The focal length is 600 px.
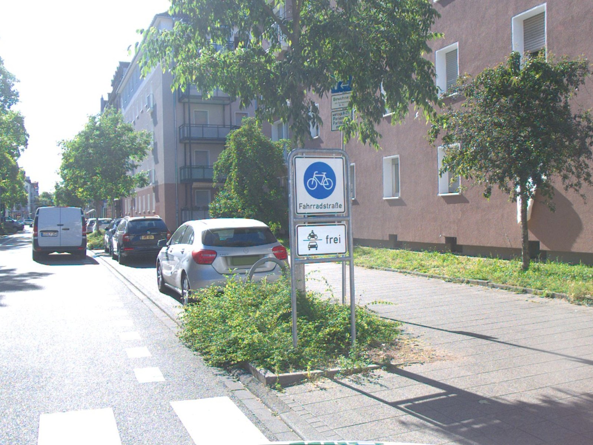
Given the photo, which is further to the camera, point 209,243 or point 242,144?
point 242,144

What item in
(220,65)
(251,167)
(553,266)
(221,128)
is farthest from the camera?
(221,128)

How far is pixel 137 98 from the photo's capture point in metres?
55.7

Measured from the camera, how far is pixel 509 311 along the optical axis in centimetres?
863

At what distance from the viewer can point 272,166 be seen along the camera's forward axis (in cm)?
2583

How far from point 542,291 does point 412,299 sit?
7.14 ft

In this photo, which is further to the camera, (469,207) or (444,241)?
(444,241)

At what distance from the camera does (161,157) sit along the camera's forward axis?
44.6 m

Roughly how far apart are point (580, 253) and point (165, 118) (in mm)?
34280

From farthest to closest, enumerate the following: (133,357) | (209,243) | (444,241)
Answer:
(444,241)
(209,243)
(133,357)

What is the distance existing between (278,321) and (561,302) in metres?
4.90

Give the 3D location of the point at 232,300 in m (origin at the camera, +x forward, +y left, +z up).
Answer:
(7.71, 0.82, -0.95)

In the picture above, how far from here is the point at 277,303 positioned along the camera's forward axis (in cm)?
726

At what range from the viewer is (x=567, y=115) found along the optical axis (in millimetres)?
10979

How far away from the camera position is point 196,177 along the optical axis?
4226 cm

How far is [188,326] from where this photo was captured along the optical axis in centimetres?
809

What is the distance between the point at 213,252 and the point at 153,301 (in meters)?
2.24

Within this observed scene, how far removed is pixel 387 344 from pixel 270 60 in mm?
3822

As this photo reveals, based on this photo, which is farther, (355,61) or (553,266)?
(553,266)

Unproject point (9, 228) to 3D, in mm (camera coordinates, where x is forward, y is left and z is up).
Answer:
(71627, 34047, -727)

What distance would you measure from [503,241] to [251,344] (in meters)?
11.1

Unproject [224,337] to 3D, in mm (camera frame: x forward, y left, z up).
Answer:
(6590, 791, -1198)

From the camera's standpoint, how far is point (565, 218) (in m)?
13.7
